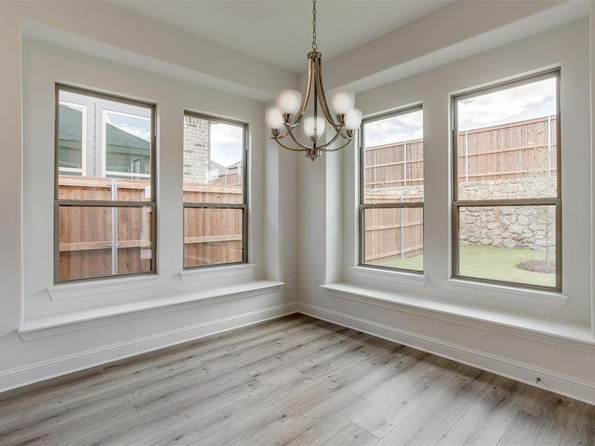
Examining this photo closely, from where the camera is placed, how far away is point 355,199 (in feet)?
13.5

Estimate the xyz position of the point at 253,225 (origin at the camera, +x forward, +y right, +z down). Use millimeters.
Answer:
(4336, -572, 34)

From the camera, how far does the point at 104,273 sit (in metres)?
3.30

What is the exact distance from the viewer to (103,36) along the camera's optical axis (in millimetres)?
2885

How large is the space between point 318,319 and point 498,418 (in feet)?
7.58

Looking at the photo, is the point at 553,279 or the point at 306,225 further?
the point at 306,225

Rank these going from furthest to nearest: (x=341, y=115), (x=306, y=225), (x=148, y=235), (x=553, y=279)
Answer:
(x=306, y=225) > (x=148, y=235) > (x=553, y=279) > (x=341, y=115)

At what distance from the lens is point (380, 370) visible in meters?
2.76

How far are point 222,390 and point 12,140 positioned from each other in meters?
2.44

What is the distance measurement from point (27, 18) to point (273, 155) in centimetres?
253

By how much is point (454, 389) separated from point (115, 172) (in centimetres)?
357

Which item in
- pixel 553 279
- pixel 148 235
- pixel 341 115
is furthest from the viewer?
pixel 148 235

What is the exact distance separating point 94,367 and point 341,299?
8.16ft

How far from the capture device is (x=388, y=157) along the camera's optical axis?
12.6ft

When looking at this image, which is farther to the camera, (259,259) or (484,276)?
(259,259)

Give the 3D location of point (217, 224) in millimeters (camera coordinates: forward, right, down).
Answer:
(4076, -971, 22)

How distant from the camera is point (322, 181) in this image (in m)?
4.10

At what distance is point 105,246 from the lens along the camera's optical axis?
3299 millimetres

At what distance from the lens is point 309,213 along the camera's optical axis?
429 centimetres

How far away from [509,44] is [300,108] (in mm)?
2067

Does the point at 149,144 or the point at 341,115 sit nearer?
the point at 341,115

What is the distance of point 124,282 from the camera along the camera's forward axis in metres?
3.32

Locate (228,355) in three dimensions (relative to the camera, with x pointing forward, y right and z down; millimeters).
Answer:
(3109, -638, 1237)
